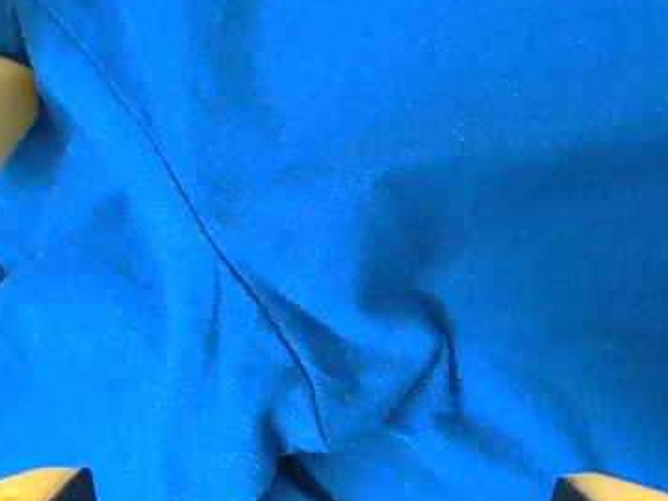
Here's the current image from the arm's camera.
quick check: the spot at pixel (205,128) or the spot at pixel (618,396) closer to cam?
The spot at pixel (618,396).
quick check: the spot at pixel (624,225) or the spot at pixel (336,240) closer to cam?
The spot at pixel (624,225).
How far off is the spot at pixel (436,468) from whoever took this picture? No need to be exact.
6 in.
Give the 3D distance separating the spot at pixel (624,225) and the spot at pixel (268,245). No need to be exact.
3 in.
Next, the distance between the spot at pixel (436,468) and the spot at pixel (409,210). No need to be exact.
2 in.
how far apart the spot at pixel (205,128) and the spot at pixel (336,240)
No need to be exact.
2 in.
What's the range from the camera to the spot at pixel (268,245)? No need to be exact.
7 in.
